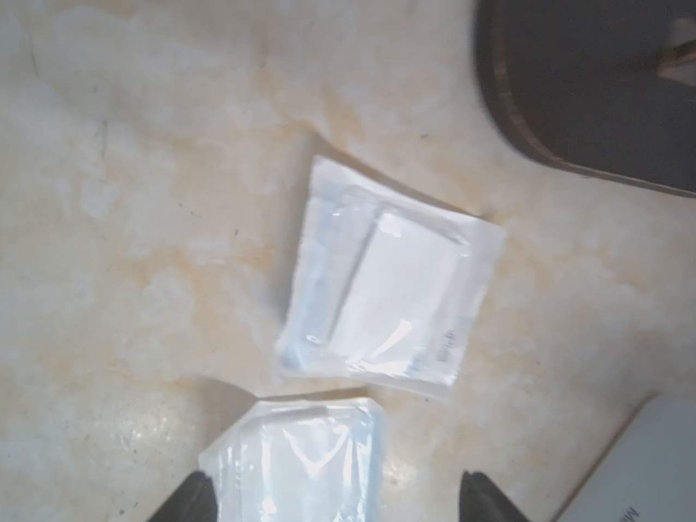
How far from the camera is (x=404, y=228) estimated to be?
0.627 ft

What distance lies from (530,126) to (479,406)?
15.4 centimetres

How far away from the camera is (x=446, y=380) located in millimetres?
221

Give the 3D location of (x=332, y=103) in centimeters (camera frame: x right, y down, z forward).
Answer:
(-0.8, -6.8, 17.0)

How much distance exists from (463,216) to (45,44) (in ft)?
0.647

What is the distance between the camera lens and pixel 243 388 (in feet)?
0.611

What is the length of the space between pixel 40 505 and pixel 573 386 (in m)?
0.314

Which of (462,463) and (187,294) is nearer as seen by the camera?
(187,294)

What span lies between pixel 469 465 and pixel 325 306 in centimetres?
14.7

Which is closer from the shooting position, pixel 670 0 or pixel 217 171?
pixel 217 171

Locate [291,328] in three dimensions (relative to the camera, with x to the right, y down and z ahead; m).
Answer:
(-0.029, 0.033, 0.186)

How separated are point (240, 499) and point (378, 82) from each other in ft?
0.709

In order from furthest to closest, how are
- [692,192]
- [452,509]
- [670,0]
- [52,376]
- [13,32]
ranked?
[452,509] → [692,192] → [670,0] → [52,376] → [13,32]

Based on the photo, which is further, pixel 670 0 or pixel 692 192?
pixel 692 192

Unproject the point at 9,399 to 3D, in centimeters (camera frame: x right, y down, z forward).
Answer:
(-15.5, 5.9, 15.5)

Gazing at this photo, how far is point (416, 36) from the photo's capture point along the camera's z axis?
0.175m

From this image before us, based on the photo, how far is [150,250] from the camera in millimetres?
160

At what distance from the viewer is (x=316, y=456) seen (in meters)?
0.205

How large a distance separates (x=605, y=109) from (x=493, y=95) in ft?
0.179

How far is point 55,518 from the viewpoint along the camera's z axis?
6.76 inches

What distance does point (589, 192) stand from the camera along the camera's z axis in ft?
0.724

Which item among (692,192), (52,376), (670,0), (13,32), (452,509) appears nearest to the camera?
(13,32)

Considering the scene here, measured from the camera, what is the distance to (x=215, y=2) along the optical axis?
14.8 centimetres
